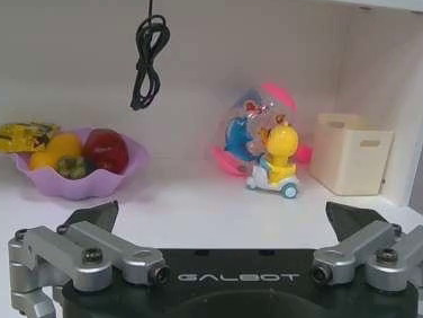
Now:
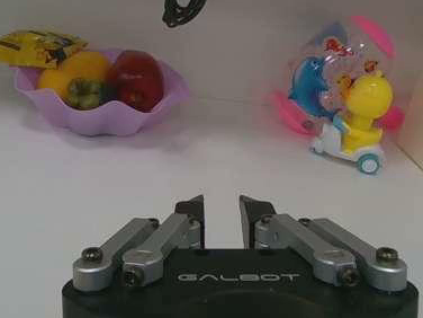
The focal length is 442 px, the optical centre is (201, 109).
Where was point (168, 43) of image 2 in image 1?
[125, 119]
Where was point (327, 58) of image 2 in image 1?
[248, 116]
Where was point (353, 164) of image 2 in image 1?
[279, 192]
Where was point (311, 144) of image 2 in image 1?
[246, 183]
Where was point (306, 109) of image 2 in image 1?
[238, 157]
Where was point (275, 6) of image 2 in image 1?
[204, 81]
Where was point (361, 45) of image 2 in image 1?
[271, 104]
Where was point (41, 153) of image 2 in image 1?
[46, 217]
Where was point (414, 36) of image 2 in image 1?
[310, 91]
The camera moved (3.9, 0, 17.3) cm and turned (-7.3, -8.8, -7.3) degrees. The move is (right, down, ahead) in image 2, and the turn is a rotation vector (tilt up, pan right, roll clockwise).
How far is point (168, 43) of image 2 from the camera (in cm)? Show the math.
Same point in image 1: (125, 119)
Lens distortion: small
With the camera's turn undone = (125, 119) rotated by (7.3, 8.8, 7.3) degrees = (196, 57)
Disparity in x = 196 - 168 = 28 px
Pixels from centre = 196 - 201 = -5 px
Depth = (focal length * move right - pixels from centre * move ahead) / disparity = (442 * 3.9 - (-5) * 17.3) / 28 = (1723.8 - (-86.5)) / 28 = 1810.3 / 28 = 64.7 cm
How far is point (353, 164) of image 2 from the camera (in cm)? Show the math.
Same point in image 1: (279, 192)
Lens distortion: small
With the camera's turn undone = (279, 192) rotated by (7.3, 8.8, 7.3) degrees = (341, 151)
Disparity in y = 151 - 164 = -13 px
Pixels from centre = 151 - 109 = 42 px
Depth = (focal length * move down - pixels from centre * move ahead) / disparity = (442 * 0 - 42 * 17.3) / (-13) = (0 - 726.6) / (-13) = -726.6 / (-13) = 55.9 cm
